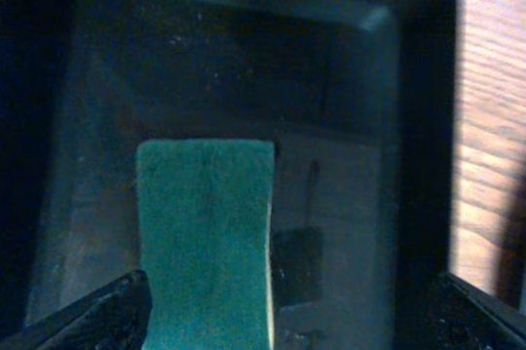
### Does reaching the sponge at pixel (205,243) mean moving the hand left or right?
Confirmed: left.

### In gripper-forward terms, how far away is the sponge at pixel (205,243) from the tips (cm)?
Approximately 3.4cm.

